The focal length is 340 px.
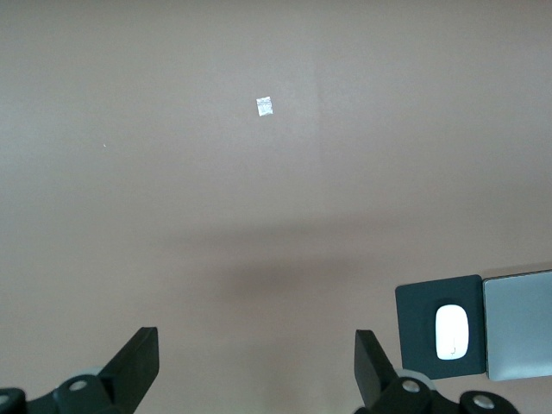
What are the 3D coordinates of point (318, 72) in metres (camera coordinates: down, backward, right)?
(-0.236, -0.567, 0.068)

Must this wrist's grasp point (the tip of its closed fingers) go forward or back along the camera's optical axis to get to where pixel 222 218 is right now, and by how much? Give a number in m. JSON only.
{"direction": "forward", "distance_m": 0.448}

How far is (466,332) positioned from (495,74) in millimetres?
466

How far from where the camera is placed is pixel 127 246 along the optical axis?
62.5 centimetres

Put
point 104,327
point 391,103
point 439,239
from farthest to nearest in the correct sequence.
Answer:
point 104,327 > point 439,239 > point 391,103

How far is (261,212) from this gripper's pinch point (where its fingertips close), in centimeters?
44.9

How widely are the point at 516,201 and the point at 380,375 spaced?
62.7 centimetres

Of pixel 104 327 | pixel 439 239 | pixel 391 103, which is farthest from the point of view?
pixel 104 327

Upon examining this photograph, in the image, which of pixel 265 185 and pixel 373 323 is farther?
pixel 373 323

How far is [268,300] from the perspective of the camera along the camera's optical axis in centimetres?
63.8

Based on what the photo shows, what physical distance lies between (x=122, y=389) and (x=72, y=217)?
1.973ft

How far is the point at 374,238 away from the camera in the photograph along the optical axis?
2.013 ft

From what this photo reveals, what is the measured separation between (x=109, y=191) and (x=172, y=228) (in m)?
0.132

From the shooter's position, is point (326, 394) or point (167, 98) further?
point (326, 394)

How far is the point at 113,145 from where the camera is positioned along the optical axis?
594 millimetres

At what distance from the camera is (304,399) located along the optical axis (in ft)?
2.205

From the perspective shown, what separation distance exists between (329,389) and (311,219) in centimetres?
35.0

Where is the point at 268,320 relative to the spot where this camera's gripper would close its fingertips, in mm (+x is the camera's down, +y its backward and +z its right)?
(149, -480, -9)

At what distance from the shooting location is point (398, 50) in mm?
558

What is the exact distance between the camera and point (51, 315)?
0.652 meters

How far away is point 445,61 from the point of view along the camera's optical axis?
56.0 cm

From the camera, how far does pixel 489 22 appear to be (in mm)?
549

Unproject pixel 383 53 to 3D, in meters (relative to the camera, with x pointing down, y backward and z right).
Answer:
(-0.266, -0.560, 0.176)

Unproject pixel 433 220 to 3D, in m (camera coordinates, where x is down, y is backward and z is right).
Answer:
(0.017, -0.606, 0.282)

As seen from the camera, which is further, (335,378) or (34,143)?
(335,378)

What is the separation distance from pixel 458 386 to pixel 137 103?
32.05 inches

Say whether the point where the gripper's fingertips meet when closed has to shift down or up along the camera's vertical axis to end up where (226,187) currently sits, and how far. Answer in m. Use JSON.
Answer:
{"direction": "up", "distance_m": 0.104}
